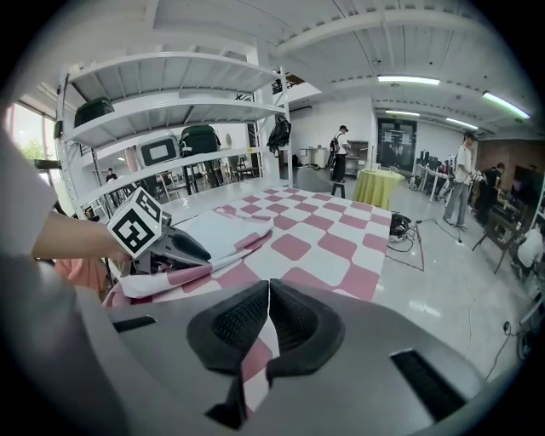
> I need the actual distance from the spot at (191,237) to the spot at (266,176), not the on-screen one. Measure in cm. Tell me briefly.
The spot at (191,237) and the spot at (266,176) are 181 centimetres apart.
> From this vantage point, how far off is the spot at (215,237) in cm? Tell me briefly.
The spot at (215,237) appears at a camera distance of 36 centimetres.
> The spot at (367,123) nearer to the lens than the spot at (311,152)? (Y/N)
Y
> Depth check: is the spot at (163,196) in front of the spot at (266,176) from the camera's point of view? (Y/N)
N
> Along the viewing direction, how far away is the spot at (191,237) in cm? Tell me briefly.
The spot at (191,237) has a depth from the camera of 27 centimetres.
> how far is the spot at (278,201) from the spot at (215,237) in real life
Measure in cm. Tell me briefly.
The estimated distance from the spot at (278,201) to the spot at (215,237) is 31 centimetres.
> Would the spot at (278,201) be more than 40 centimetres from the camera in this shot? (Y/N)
Y
